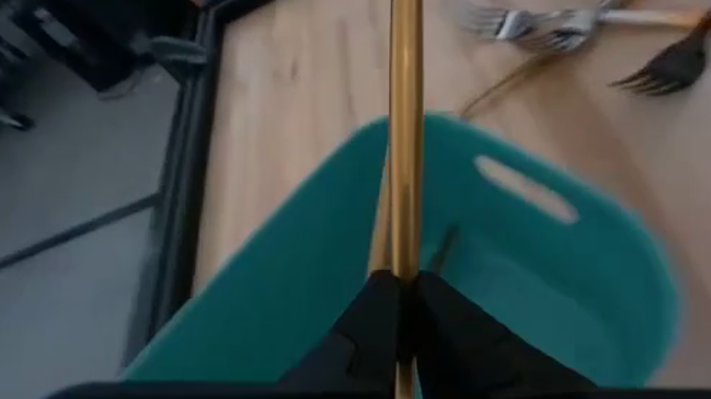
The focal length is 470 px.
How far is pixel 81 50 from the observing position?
261.3 cm

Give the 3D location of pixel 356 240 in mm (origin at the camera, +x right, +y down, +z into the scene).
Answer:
(1, 20, 229)

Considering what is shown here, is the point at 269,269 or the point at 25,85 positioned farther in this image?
the point at 25,85

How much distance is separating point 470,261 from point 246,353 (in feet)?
0.387

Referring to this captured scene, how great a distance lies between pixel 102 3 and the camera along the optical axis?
2.425 m

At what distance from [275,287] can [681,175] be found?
197 mm

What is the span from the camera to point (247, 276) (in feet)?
0.676

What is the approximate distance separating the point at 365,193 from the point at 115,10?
2.740 metres

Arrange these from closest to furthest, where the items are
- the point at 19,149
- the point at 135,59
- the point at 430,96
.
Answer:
1. the point at 430,96
2. the point at 135,59
3. the point at 19,149

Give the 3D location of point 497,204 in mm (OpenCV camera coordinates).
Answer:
(61, 2, 197)

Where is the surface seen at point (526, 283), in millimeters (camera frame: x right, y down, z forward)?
(79, 39, 211)

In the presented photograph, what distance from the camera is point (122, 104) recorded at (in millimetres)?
2620

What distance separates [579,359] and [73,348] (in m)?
1.932

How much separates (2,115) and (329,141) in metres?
3.531

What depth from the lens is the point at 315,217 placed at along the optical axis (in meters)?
0.213

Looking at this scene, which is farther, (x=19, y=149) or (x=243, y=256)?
(x=19, y=149)

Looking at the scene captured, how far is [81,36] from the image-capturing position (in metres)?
2.532

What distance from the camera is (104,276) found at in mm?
1846

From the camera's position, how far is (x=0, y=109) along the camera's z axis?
3.040 metres

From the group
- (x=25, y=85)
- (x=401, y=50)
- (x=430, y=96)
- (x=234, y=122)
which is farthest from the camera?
(x=25, y=85)

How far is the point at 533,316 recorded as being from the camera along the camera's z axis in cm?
20.3

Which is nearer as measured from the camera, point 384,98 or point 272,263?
point 272,263

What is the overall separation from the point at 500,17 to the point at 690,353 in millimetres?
239
